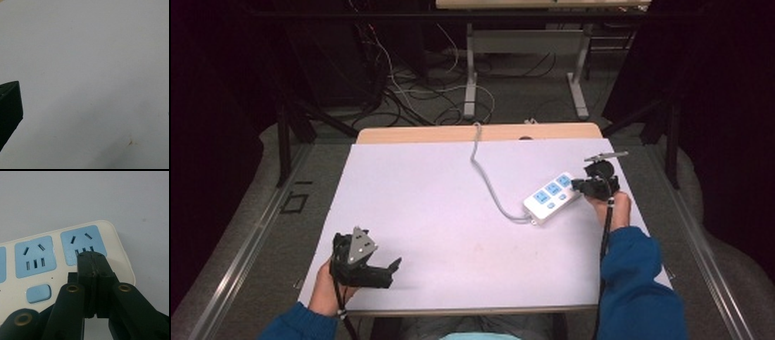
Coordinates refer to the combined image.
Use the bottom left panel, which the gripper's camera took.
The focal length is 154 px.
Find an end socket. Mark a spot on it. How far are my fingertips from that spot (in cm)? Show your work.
Where the fingertips would meet: pixel (87, 264), depth ≈ 11.2 cm
End socket: pixel (82, 245), depth ≈ 13.0 cm
Forward = object depth - fingertip depth = 13.0 - 11.2 = 1.8 cm
Right of the fingertips ≈ -0.4 cm
Down from the fingertips ≈ -1.5 cm
Total distance = sqrt(forward^2 + right^2 + down^2) = sqrt(1.8^2 + (-0.4)^2 + (-1.5)^2) = 2.4 cm
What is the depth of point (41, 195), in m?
0.206
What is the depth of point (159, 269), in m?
0.146
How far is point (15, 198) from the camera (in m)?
0.208
